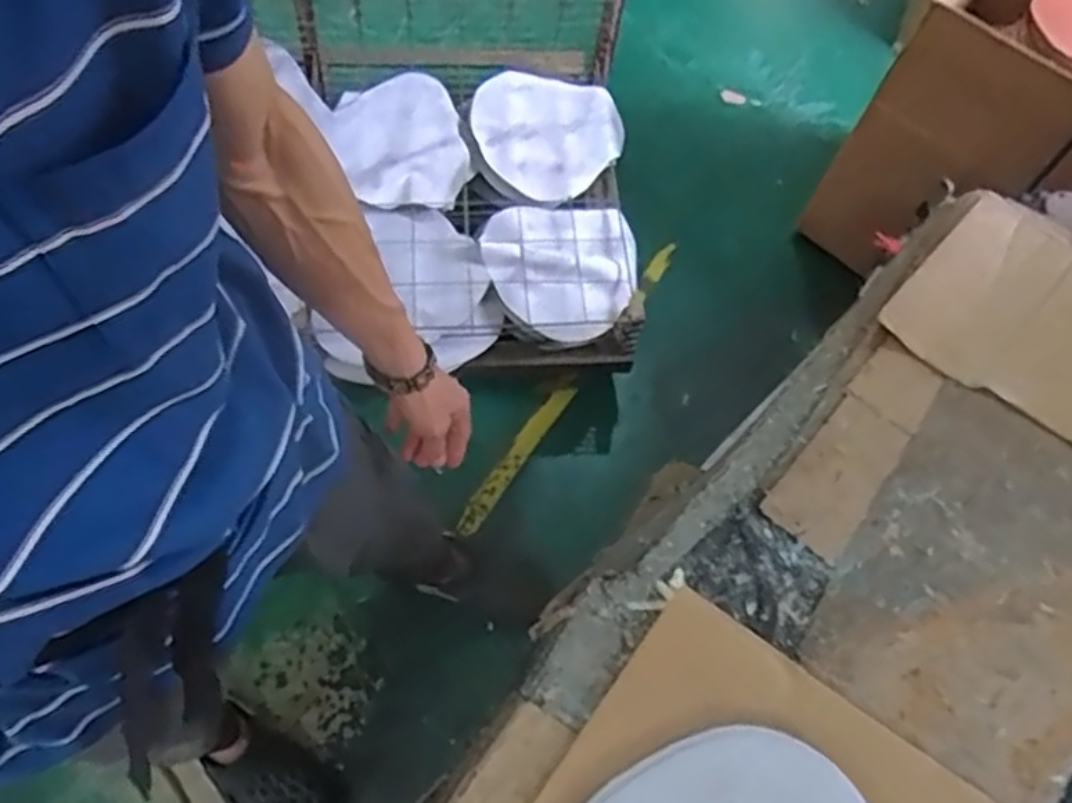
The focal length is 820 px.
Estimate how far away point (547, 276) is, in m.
1.520
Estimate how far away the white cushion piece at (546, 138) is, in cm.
171.4
